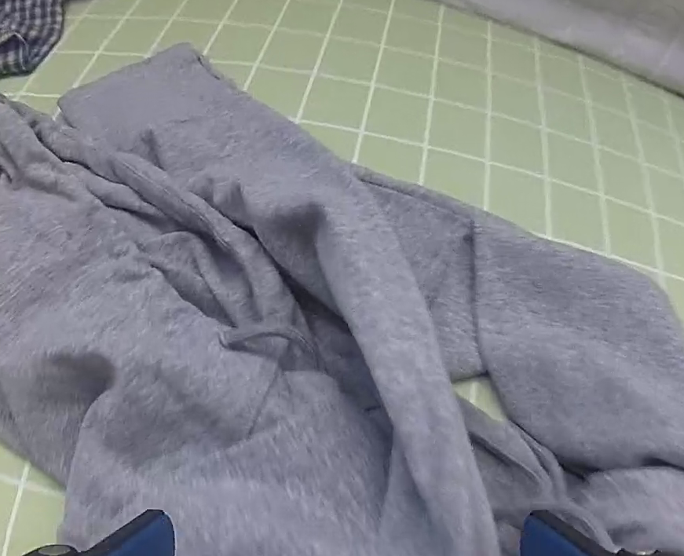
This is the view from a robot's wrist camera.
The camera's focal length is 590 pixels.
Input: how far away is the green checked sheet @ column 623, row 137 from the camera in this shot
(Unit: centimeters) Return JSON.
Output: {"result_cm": 38.5}
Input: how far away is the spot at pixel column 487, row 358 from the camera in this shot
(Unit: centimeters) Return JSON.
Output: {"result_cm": 26.9}
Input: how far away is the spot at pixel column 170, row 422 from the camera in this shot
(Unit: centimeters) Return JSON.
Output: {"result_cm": 21.0}
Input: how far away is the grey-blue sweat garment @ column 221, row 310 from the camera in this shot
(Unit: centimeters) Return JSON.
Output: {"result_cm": 23.7}
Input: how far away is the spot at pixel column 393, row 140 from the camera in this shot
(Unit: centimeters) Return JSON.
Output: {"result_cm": 34.8}
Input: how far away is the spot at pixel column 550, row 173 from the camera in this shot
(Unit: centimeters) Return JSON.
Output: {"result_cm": 35.2}
